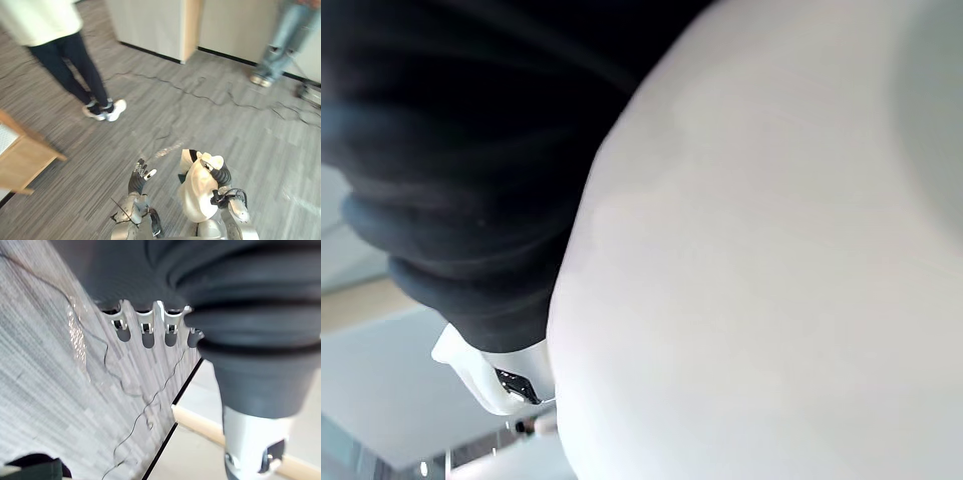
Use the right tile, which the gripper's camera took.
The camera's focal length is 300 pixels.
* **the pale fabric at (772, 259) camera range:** 4.7 cm
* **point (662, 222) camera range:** 5.3 cm
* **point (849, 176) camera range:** 4.3 cm
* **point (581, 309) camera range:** 6.5 cm
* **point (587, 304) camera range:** 6.4 cm
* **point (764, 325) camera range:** 4.7 cm
